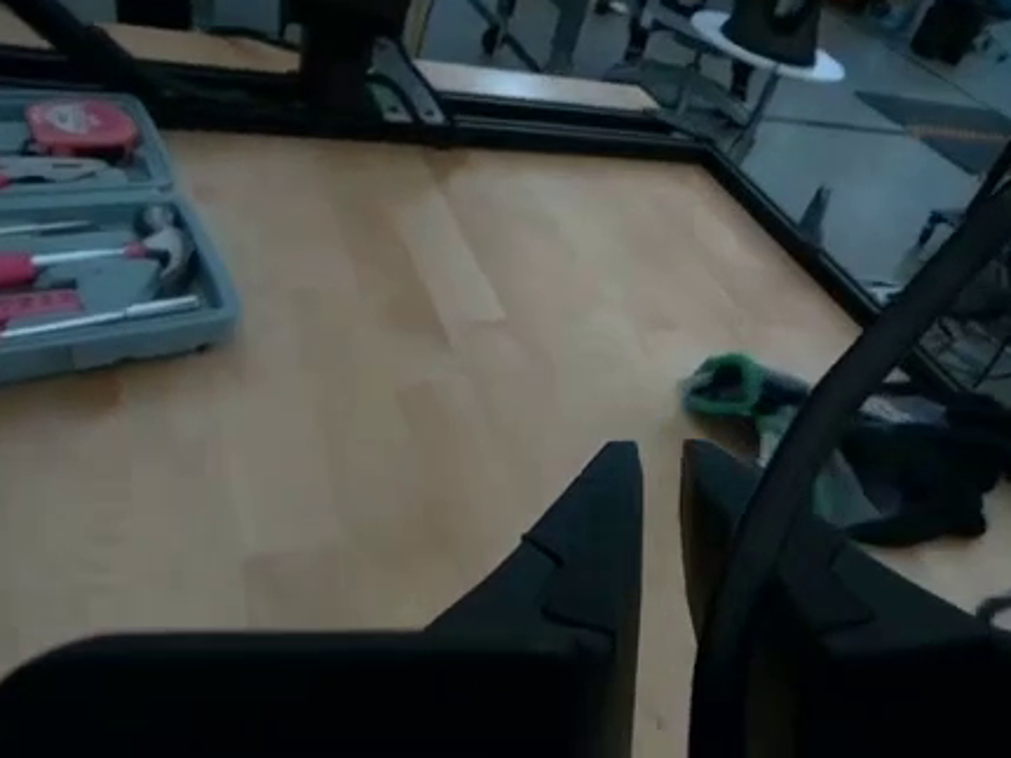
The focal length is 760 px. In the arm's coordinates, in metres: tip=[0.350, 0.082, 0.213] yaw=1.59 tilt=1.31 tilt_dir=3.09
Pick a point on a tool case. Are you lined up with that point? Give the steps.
Tool case: pixel (26, 264)
Where the gripper would land if lowered vertically: below the picture
Offset right in the picture: about -0.259 m
Offset up in the picture: about 0.253 m
Picture right, in the arm's axes = (cos(yaw), sin(yaw)) = (cos(1.59), sin(1.59)) = (-0.019, 1.000)
Picture up, in the arm's axes = (-sin(yaw), cos(yaw)) = (-1.000, -0.019)
Move = offset right * picture right + offset up * picture up = -0.259 * (-0.019, 1.000) + 0.253 * (-1.000, -0.019) = (-0.248, -0.264) m
Target = tip + move = (0.350, 0.082) + (-0.248, -0.264) = (0.102, -0.182) m
Length of the move = sqrt((-0.248)^2 + (-0.264)^2) = 0.362 m
Lined up (within 0.02 m)? 0.362 >= 0.02, so no
